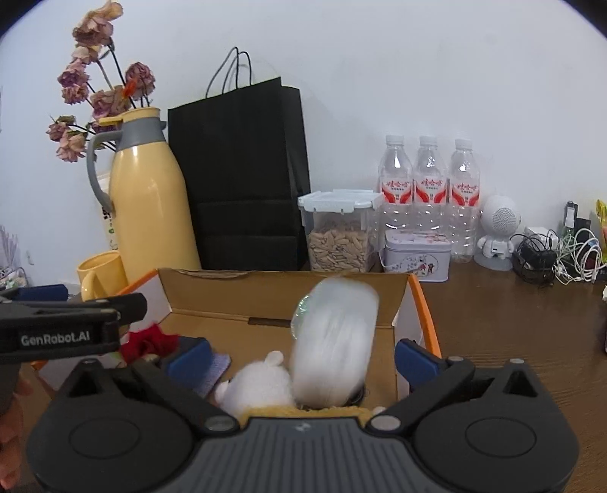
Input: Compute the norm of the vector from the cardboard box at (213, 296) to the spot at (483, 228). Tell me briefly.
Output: Straight line: 48.0 centimeters.
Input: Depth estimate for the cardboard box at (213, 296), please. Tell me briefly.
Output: Roughly 35.0 centimeters.
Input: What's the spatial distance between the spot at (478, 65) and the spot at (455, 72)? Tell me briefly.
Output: The distance is about 5.8 centimeters.
